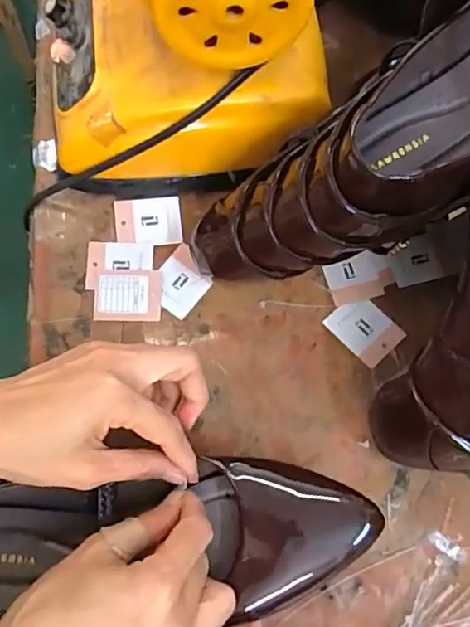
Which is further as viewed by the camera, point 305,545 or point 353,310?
point 353,310

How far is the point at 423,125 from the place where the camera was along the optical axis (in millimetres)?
323

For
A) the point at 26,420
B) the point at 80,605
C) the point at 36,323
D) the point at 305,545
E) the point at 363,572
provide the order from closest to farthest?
the point at 80,605
the point at 26,420
the point at 305,545
the point at 363,572
the point at 36,323

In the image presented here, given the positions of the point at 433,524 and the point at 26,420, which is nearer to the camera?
the point at 26,420

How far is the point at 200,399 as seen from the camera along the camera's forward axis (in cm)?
32.6

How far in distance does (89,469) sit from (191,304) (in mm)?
162

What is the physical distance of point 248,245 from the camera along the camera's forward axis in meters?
0.363

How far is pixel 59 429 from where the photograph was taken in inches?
11.24

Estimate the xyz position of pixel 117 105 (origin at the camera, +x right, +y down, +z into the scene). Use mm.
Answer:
(-81, -144, 400)

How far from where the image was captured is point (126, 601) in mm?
256

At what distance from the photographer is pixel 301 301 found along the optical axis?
0.428 m

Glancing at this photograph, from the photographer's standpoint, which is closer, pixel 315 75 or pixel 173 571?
pixel 173 571

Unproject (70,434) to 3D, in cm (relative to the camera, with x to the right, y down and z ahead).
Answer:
(-8.2, 6.1, 28.6)

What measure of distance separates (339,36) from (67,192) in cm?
27.7

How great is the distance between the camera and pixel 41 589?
26.9 centimetres

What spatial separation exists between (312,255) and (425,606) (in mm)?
234

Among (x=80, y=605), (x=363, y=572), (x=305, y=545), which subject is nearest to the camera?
(x=80, y=605)

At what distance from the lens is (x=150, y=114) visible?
0.395m

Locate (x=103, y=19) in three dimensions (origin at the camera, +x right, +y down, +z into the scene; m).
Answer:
(-0.095, -0.212, 0.420)

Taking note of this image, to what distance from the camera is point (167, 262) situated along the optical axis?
435 mm

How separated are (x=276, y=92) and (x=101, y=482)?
10.91 inches

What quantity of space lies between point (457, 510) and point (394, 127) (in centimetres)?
25.4

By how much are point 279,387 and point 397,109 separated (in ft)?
0.640
